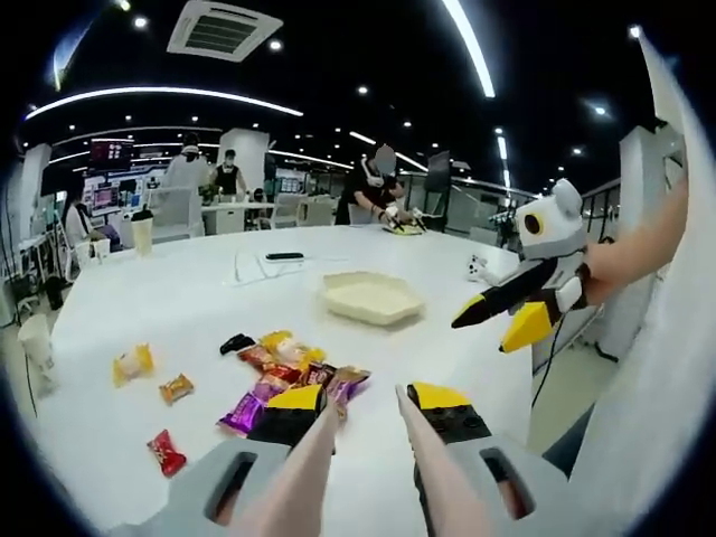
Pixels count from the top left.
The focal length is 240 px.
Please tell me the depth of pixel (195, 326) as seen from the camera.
~297mm
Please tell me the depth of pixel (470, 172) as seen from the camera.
~5076mm
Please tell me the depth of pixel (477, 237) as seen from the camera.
~4887mm
